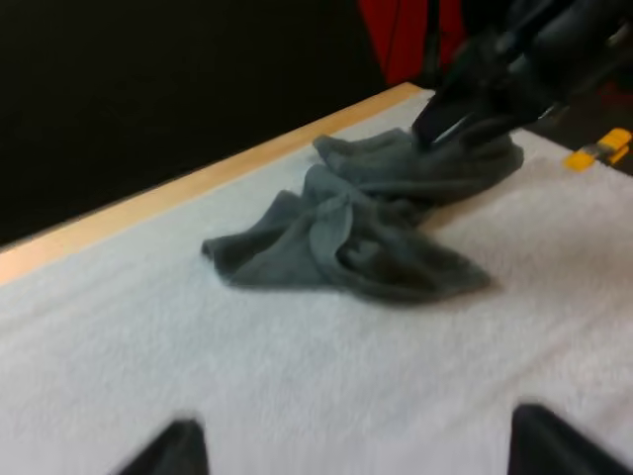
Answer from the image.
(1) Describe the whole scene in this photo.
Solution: A crumpled dark gray cloth lies on a pale surface with a tan border along its far edge. A blurry dark object, which looks like part of another robot arm or gripper, reaches in from the upper right. The background is mostly black with a patch of red, and dark gripper tips show at the bottom.
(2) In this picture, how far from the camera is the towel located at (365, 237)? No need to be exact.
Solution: approx. 625 mm
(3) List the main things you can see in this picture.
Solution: Gray cloth, white surface, tan edge strip, dark gripper parts, yellow-orange object
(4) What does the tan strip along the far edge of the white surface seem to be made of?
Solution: Wood
